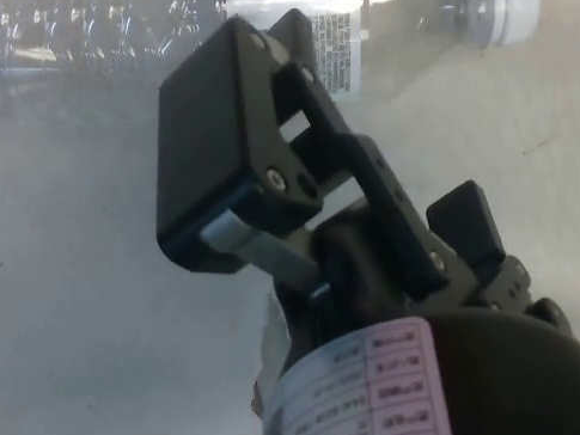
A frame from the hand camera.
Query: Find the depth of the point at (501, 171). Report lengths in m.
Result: Depth: 0.386 m.
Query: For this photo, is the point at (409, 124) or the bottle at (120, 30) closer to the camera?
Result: The bottle at (120, 30) is closer.
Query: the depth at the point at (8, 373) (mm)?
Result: The camera is 457 mm from the point at (8, 373).
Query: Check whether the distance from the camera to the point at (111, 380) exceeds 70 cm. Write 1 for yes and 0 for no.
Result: 0
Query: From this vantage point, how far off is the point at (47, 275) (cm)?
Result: Somewhere near 40.9 cm.
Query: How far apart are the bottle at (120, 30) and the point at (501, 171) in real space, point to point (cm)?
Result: About 21.5 cm apart.
